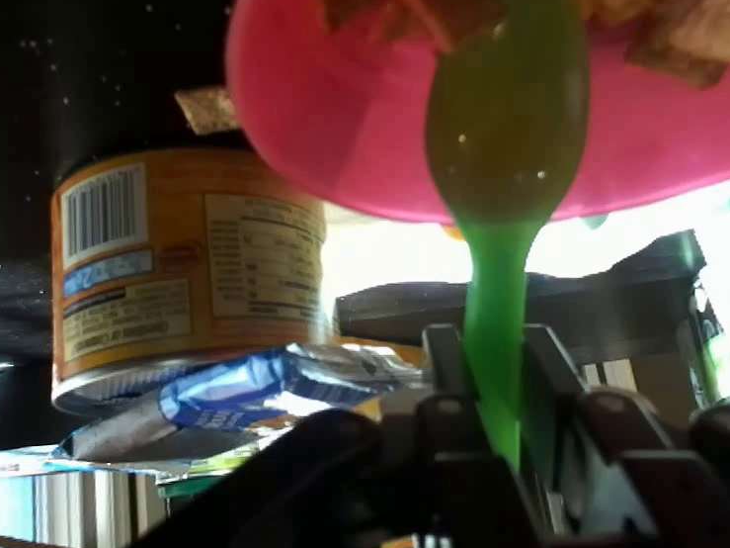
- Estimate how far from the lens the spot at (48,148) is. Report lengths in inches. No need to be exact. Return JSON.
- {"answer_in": 8}
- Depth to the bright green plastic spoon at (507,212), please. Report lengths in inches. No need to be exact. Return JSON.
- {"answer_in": 5}
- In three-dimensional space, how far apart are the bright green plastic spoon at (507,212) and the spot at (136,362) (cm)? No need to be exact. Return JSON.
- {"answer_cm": 10}
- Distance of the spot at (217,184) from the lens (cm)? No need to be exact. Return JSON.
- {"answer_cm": 20}
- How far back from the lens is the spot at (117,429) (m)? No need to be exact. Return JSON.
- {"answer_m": 0.22}
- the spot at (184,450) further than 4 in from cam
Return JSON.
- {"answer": true}
